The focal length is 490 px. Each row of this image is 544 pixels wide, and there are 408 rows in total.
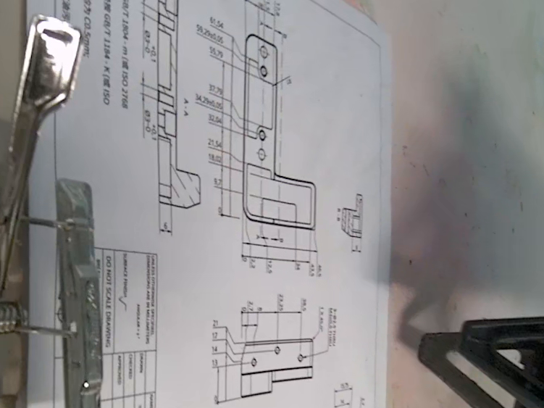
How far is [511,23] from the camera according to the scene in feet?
1.65

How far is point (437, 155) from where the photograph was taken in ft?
1.20

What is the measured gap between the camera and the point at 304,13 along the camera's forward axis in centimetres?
25.1

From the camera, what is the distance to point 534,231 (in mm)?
540

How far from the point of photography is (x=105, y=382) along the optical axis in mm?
142

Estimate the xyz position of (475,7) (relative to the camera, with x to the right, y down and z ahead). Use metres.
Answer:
(0.147, -0.132, 0.436)

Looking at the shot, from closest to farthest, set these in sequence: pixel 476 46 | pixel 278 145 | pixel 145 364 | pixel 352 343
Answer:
pixel 145 364 < pixel 278 145 < pixel 352 343 < pixel 476 46

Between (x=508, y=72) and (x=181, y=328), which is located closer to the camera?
(x=181, y=328)

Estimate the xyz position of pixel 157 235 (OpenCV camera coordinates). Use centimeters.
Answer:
(-4.1, 1.1, 16.5)

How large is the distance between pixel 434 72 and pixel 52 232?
0.30 metres

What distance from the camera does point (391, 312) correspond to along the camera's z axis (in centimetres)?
29.7

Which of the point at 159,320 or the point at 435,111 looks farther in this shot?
the point at 435,111

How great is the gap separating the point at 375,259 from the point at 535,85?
0.36 m

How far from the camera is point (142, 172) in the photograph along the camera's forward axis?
0.537 ft

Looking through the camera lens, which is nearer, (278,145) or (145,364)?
(145,364)

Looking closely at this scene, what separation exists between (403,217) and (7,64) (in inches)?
9.60

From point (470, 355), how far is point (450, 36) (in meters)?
0.24

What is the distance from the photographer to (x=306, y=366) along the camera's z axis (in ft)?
0.74

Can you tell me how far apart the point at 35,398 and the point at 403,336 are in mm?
236

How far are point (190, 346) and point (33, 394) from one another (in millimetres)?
62

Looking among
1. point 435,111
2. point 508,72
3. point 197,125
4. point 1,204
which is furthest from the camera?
point 508,72

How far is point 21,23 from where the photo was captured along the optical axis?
0.450 feet

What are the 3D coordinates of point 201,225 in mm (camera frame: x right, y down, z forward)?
(-28, 9, 183)
